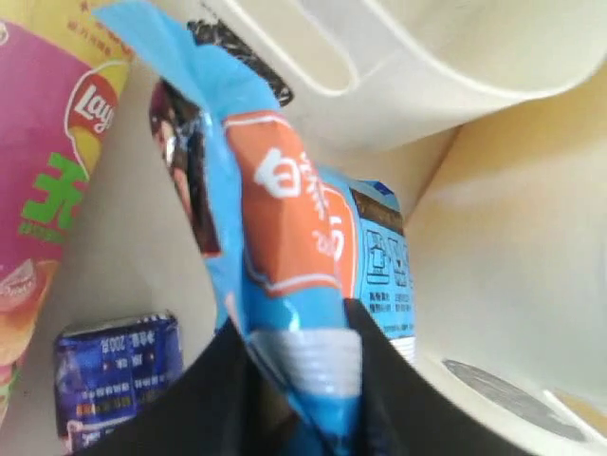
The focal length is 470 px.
[request] camera-to-point at [49, 378] minus camera-to-point at [152, 51] in inches? Digits only.
[reply] 4.5
[request] Which has the larger distance to the camera, the point at [57, 210] or the point at [360, 345]?
[reply] point at [57, 210]
[request] Which is the more distant of the point at [558, 284] and the point at [201, 69]?
[reply] point at [558, 284]
[request] How far does the camera sit from the point at [560, 217] in inches? Digits only.
[reply] 6.4
[request] What is the Euclidean distance between the point at [360, 345] and the point at [201, 69] in inches? Digits only.
[reply] 2.3
